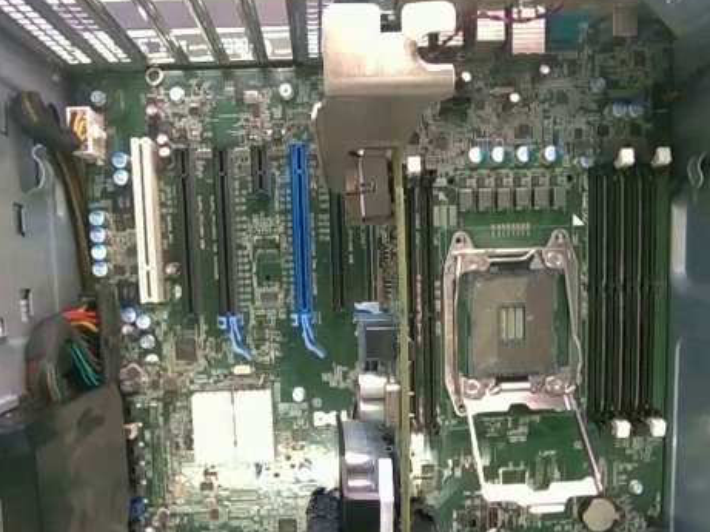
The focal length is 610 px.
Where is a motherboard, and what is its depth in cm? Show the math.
Pixel: (257, 299)
Edges: (120, 302), (664, 287)
Size in pixels = √((664 - 120)² + (302 - 287)²) = 544 px
Real size ≈ 30.4 cm
Distance = focal length × real size / size in pixels = 610 × 30.4 / 544 = 34.1 cm
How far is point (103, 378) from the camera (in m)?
0.313
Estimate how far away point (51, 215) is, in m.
0.304
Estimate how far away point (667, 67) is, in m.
0.330
